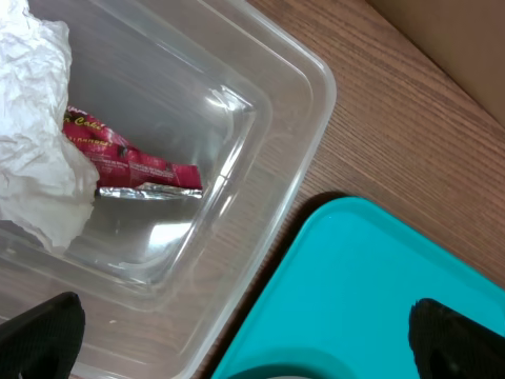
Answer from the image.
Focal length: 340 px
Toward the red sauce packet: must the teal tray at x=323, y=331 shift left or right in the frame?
left
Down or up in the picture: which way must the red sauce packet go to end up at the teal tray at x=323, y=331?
down
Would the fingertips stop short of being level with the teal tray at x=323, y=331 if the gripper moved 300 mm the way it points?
No
